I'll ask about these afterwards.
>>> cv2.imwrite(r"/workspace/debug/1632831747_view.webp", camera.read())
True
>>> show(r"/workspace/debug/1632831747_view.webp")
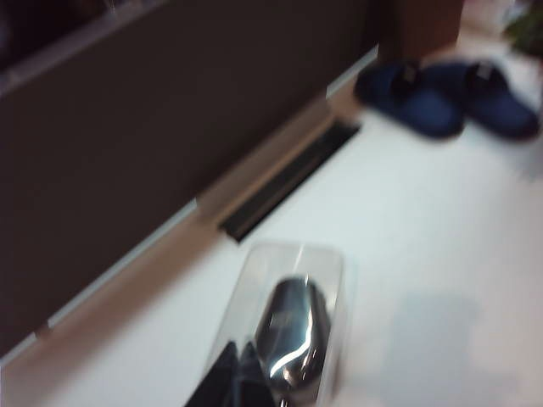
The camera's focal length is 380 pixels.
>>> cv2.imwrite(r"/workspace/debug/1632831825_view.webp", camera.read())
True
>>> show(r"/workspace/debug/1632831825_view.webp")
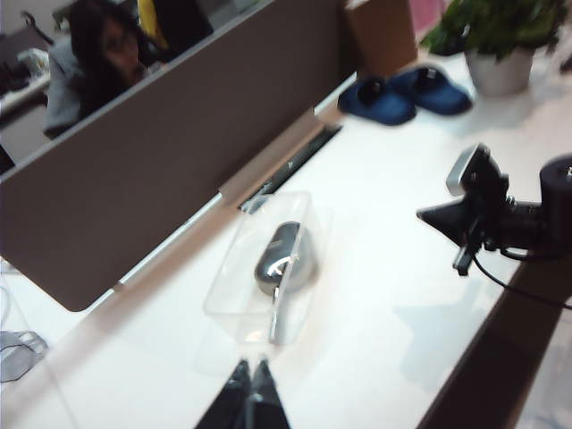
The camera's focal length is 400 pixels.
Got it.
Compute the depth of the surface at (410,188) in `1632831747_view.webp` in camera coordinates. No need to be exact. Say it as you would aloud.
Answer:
Sixty-eight centimetres.
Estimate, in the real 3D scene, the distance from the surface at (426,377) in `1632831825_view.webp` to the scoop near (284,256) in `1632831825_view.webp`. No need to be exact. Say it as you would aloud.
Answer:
Thirty-one centimetres.
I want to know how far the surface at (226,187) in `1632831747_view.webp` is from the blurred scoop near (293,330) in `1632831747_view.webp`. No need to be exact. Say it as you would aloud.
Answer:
Thirty-three centimetres.
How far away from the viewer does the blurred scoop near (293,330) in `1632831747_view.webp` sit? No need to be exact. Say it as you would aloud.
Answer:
Fifty centimetres.
